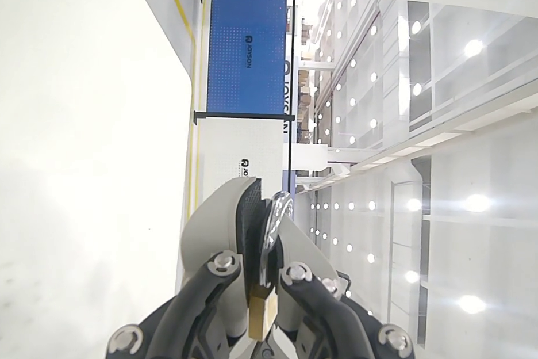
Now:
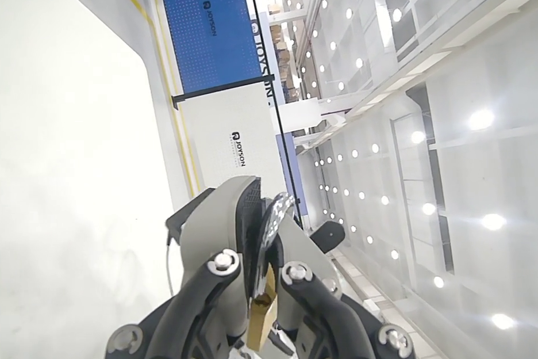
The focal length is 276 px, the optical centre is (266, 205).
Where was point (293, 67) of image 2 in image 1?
[311, 111]
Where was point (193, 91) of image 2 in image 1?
[216, 111]
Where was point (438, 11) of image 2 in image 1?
[456, 95]
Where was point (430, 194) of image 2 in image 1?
[416, 262]
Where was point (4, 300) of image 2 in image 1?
[27, 289]
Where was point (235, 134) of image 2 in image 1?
[245, 161]
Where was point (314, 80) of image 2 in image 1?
[328, 128]
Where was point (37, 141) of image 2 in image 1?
[94, 142]
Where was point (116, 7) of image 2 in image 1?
[167, 19]
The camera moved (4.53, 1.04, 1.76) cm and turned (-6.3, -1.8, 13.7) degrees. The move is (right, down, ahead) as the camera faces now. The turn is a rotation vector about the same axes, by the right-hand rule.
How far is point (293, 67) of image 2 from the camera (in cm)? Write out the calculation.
Match in image 1: (311, 111)
Lens distortion: small
Without the rotation = (311, 111) rotated by (6.3, 1.8, -13.7) degrees = (294, 66)
Disparity in x = 294 − 293 = 1 px, too small to triangulate
Depth by eye ≈ 840.8 cm
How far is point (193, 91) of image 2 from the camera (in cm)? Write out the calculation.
Match in image 1: (216, 111)
Lens distortion: small
Without the rotation = (216, 111) rotated by (6.3, 1.8, -13.7) degrees = (198, 91)
Disparity in x = 198 − 193 = 5 px, too small to triangulate
Depth by eye ≈ 310.4 cm
